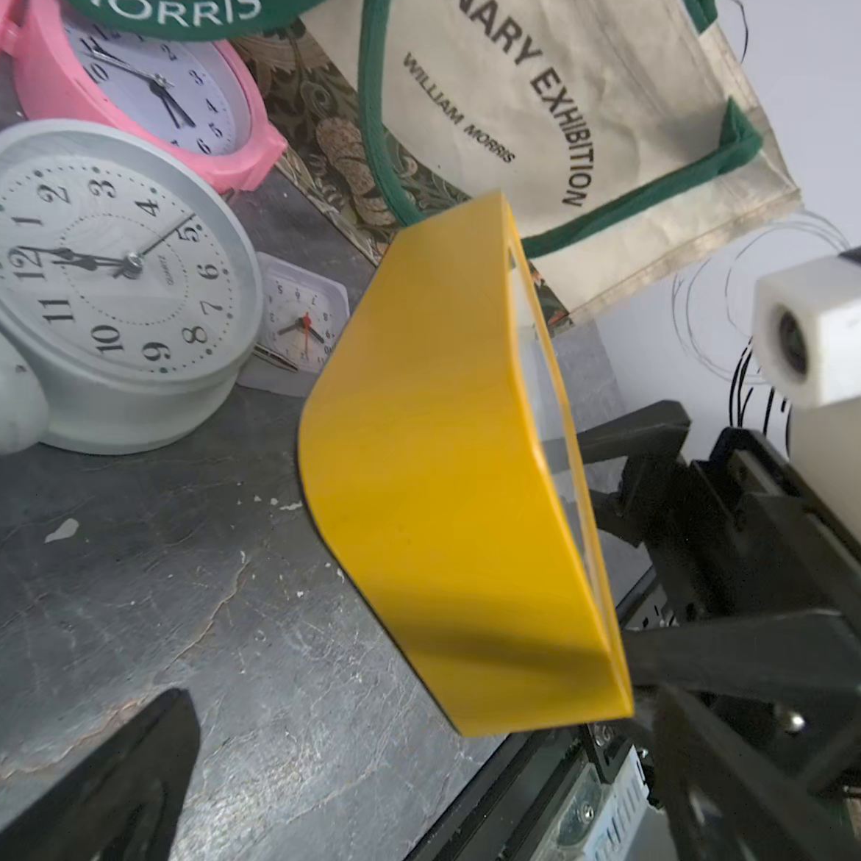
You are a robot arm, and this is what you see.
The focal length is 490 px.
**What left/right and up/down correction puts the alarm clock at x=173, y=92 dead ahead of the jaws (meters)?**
Left: 0.129 metres / up: 0.117 metres.

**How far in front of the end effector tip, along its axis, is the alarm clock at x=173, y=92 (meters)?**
0.235 metres.

